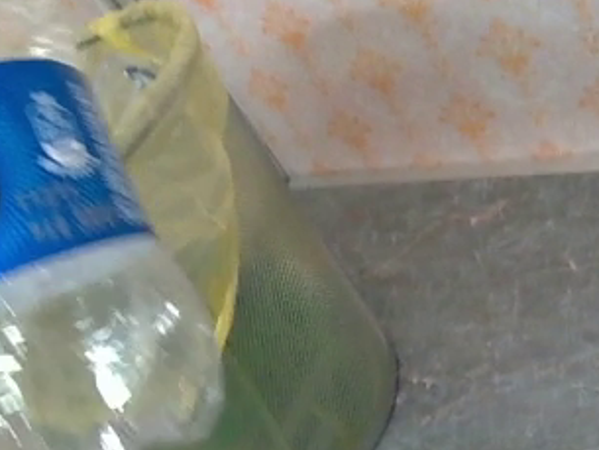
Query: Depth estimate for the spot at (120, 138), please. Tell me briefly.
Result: Maybe 366 millimeters.
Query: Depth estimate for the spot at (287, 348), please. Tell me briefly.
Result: Maybe 435 millimeters.
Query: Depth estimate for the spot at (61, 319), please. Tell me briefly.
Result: Maybe 159 millimeters.
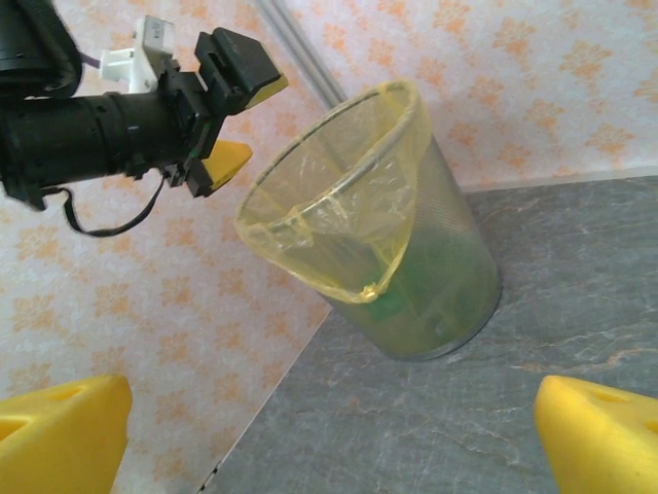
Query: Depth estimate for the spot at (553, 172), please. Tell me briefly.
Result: Maybe 654 millimeters.
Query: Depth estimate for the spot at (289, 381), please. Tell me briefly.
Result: Maybe 668 millimeters.
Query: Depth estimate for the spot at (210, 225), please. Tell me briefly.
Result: Maybe 679 millimeters.
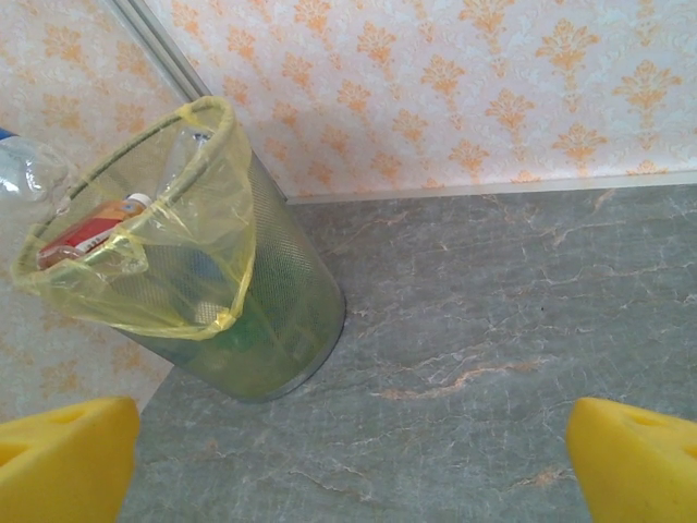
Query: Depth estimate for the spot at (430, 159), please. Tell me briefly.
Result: Maybe 646 millimeters.
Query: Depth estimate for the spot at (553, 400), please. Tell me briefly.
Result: Maybe 373 millimeters.
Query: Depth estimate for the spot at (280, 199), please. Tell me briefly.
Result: Maybe 437 millimeters.
